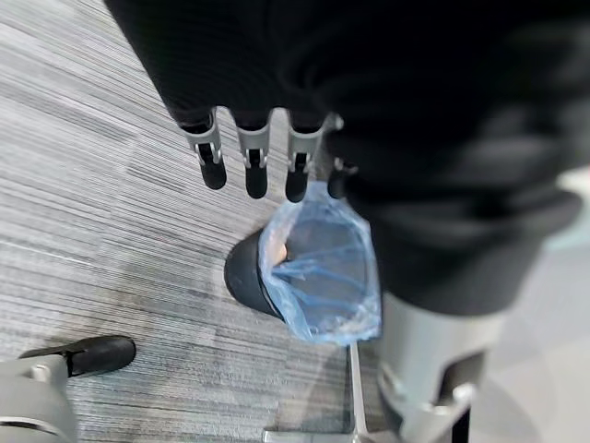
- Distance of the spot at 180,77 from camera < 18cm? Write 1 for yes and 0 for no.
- 1
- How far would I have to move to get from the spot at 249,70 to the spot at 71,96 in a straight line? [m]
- 0.647m
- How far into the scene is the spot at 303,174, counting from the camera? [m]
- 0.178m
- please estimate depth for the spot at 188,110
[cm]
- 10.0cm
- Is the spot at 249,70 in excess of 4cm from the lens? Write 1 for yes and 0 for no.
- 1
